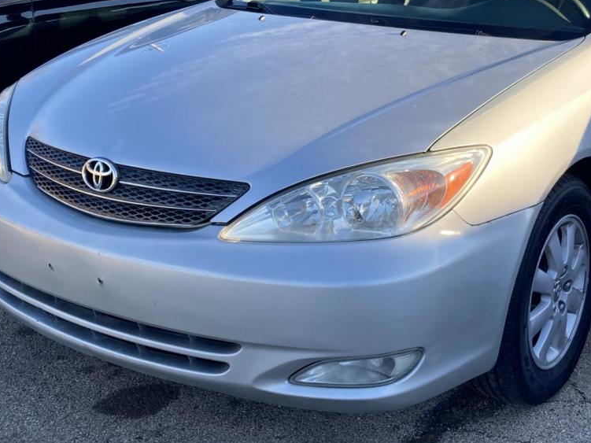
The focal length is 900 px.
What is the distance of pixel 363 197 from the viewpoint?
225 cm

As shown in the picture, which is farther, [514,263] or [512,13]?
[512,13]

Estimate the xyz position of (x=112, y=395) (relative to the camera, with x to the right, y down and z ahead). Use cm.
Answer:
(-58, 55, 299)

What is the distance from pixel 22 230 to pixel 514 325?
4.53ft

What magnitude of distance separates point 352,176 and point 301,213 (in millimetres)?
157

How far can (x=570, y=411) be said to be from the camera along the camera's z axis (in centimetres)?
277

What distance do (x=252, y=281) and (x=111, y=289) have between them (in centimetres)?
40

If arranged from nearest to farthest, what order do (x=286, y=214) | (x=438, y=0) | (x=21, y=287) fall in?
(x=286, y=214), (x=21, y=287), (x=438, y=0)

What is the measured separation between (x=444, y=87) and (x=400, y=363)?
810 mm

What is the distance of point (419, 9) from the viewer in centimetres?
330

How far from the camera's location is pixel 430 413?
2.80m

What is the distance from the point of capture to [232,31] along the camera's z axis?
10.8ft

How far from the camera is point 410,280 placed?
2.16m

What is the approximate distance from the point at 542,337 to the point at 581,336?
0.27 metres

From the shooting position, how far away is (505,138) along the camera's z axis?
2.38 meters

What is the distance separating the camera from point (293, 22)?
333cm

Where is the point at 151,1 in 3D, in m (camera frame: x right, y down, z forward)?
(-0.82, -1.26, 5.23)

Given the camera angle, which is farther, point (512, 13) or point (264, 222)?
point (512, 13)

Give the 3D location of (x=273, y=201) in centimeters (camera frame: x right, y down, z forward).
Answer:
(-5, -5, 227)

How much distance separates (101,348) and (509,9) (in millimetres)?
1805

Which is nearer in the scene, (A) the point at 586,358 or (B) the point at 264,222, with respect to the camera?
(B) the point at 264,222

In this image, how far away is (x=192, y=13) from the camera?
3700mm

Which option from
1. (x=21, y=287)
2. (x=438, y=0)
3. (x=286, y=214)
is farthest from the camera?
(x=438, y=0)
